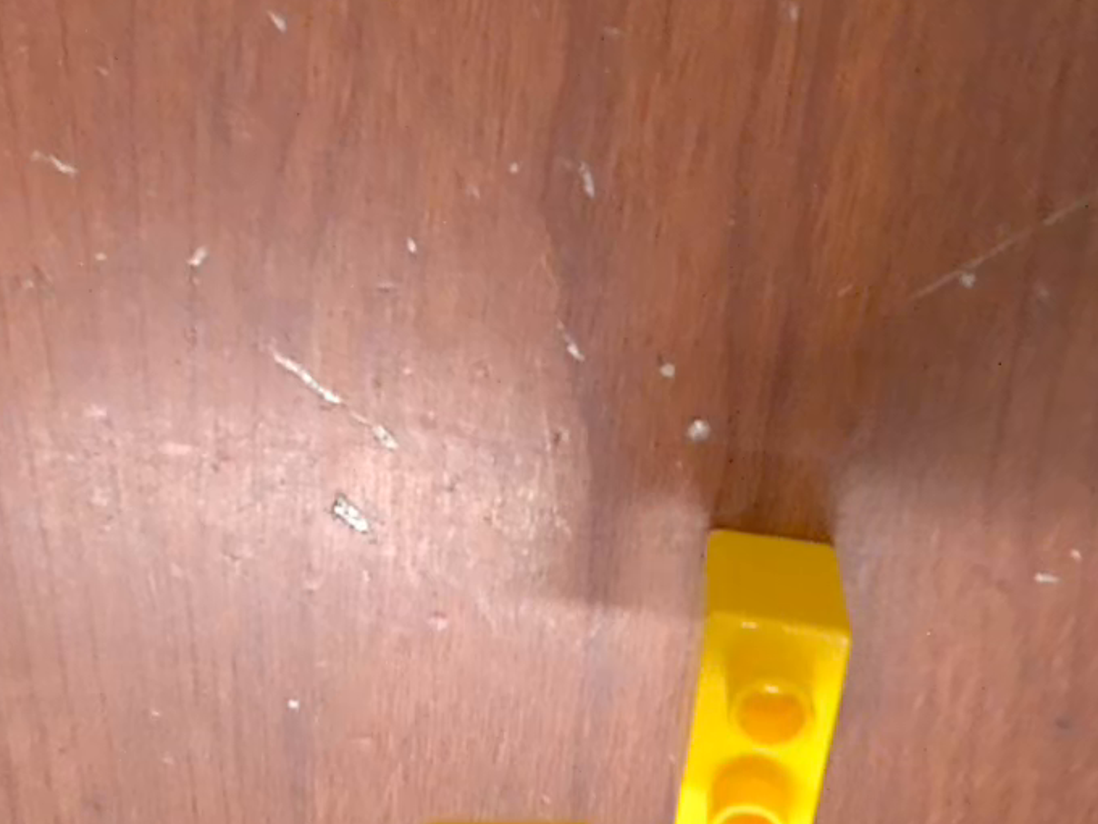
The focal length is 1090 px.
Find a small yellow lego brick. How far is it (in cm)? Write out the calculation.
Location: (771, 584)
Edge pixels: (698, 697), (835, 713)
Size in pixels = sqrt((835 - 698)^2 + (713 - 697)^2) = 138 px
Physical size ≈ 1.4 cm
Distance from the camera = focal length * physical size / size in pixels = 1090 * 1.4 / 138 = 11.1 cm
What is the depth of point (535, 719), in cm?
14.8
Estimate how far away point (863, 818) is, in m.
0.14
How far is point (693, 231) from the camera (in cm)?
11.8
